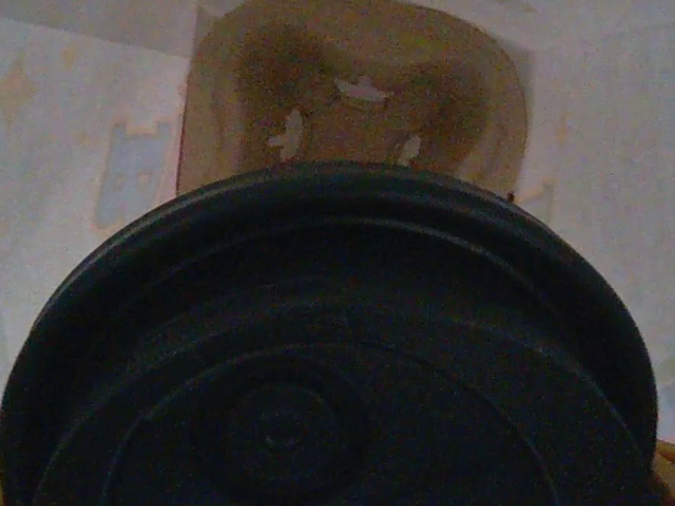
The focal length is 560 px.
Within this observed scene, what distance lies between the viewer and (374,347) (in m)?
0.06

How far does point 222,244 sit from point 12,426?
33mm

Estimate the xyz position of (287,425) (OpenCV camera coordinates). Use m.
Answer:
(-0.005, 0.018, 0.060)

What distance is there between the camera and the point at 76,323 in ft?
0.21

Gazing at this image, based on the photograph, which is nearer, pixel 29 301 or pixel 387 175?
pixel 387 175

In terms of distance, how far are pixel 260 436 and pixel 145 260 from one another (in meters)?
0.02

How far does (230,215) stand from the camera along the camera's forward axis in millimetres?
62

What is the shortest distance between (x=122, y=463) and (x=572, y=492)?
4.9cm

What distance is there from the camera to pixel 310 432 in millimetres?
60

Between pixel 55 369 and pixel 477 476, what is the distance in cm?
5.0

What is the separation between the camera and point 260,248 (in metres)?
0.06

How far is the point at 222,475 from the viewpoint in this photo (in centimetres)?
6.0

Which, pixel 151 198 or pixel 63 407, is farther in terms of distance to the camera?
pixel 151 198

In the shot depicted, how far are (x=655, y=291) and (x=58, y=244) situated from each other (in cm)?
24.9

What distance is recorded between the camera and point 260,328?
0.06m

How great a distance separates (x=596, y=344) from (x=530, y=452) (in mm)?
16

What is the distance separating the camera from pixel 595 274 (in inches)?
2.61

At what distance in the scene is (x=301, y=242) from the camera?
6.4cm

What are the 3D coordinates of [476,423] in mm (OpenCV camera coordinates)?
(15, 18, 60)

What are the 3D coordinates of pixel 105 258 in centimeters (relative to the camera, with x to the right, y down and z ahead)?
(-2.6, 0.1, 6.2)

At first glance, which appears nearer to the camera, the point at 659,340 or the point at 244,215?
the point at 244,215
